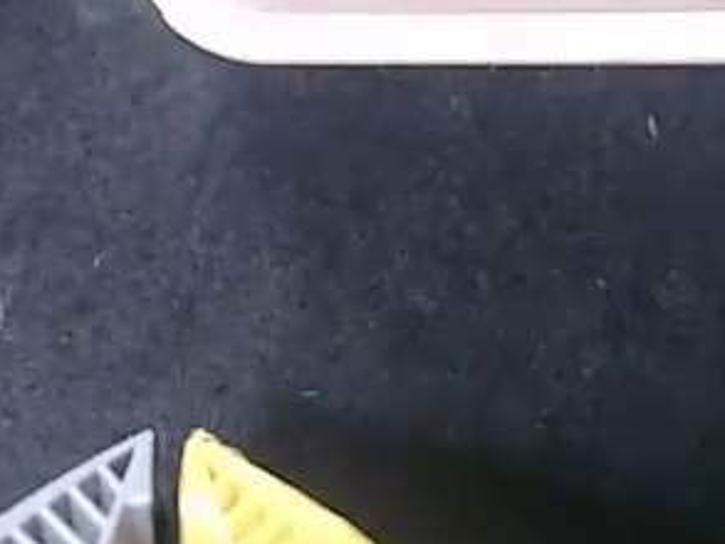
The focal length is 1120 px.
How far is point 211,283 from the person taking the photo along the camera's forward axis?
5.40 inches

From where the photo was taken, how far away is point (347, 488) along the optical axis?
0.134 metres

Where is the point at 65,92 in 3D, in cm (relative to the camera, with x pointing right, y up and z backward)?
(-3.8, 2.3, -14.1)

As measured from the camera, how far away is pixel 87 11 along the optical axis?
0.141 meters

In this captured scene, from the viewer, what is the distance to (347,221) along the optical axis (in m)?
0.137

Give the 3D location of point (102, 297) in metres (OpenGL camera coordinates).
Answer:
(-0.032, -0.003, -0.138)

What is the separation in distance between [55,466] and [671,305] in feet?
0.248

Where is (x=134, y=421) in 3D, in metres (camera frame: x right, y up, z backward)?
(-0.028, -0.018, -0.136)

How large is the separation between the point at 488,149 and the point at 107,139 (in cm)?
4.7

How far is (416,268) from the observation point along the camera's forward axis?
136 millimetres

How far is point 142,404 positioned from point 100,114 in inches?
1.46

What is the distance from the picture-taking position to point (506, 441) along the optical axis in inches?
5.25

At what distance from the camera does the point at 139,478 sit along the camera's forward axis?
0.384ft

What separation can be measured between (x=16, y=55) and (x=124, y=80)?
1.5 cm

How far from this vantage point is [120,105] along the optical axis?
140 millimetres

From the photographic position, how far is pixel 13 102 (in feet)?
0.462

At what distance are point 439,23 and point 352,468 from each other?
5.4 cm
